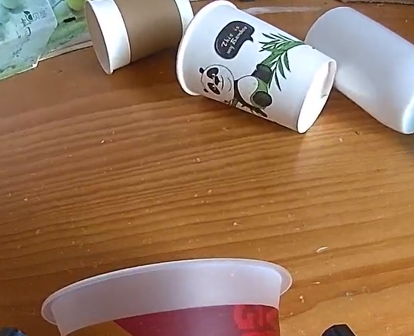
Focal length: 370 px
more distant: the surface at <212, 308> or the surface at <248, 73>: surface at <248, 73>
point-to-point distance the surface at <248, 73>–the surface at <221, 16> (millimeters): 44
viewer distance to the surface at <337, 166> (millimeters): 217
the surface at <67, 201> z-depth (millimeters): 227
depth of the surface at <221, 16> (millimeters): 222
